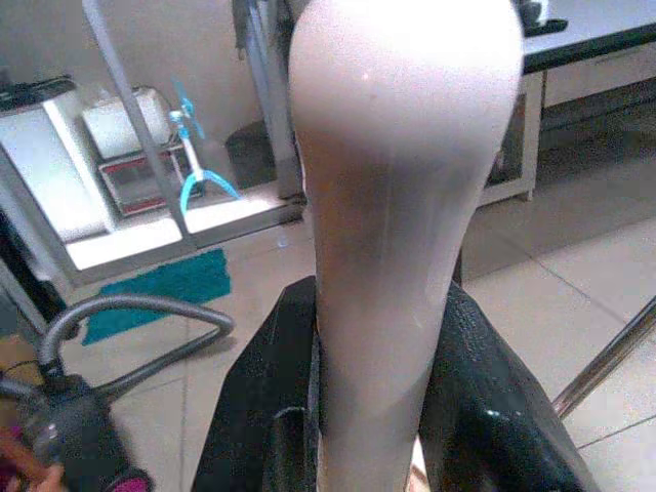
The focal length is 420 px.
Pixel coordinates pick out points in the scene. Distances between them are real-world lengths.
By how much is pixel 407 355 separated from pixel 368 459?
0.031m

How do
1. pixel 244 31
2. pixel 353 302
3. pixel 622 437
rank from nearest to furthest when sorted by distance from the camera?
pixel 353 302 → pixel 622 437 → pixel 244 31

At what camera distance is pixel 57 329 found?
82.5cm

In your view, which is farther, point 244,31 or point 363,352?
point 244,31

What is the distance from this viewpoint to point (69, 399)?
833 mm

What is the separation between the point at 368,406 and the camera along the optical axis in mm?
70

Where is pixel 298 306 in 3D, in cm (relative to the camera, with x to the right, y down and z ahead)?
(-0.5, 1.1, 7.2)

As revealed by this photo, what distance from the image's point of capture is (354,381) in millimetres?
67

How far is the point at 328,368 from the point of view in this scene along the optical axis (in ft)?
0.228

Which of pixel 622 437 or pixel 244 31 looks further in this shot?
pixel 244 31

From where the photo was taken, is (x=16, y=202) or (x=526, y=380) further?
(x=16, y=202)

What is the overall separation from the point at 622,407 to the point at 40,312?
1.567 meters

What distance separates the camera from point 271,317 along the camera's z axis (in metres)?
0.075

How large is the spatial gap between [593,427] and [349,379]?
3.193ft

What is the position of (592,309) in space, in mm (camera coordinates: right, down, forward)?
(659, 158, 1036)

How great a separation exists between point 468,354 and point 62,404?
98.6 cm

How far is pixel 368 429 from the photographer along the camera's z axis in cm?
7.5

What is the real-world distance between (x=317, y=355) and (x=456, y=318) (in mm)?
25

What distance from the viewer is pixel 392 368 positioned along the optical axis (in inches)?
2.56

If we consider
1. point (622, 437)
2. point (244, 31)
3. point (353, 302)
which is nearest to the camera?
point (353, 302)

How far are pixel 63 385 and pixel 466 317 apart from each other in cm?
99.2

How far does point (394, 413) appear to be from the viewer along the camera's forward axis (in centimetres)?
7.2

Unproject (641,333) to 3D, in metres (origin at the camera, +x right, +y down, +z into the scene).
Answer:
(0.231, 0.065, 0.307)
